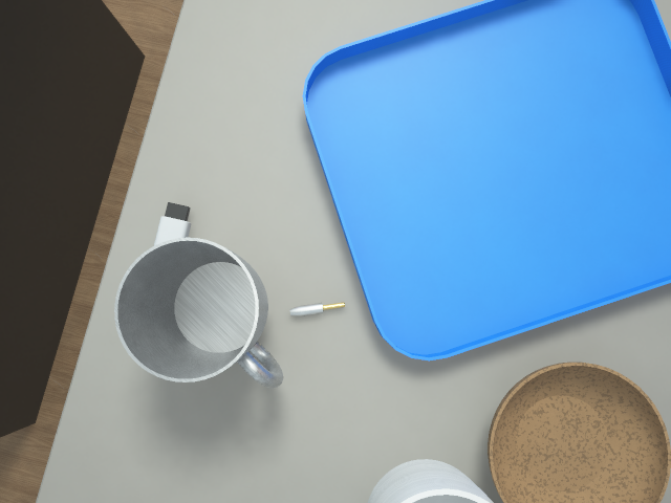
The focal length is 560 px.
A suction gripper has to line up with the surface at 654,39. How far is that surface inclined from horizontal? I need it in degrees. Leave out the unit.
89
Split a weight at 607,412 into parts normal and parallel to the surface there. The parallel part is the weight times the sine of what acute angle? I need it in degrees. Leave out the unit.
28
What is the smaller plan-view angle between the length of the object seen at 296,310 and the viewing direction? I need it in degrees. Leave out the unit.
81
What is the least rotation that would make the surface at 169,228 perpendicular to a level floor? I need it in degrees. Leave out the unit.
90
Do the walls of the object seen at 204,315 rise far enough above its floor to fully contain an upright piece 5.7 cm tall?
Yes.
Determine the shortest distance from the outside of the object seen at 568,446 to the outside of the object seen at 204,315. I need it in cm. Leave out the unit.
15.7
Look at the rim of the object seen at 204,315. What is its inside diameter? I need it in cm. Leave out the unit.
8.5
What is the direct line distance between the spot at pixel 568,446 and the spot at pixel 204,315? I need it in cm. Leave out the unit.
30.4
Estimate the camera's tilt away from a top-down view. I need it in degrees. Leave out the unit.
5
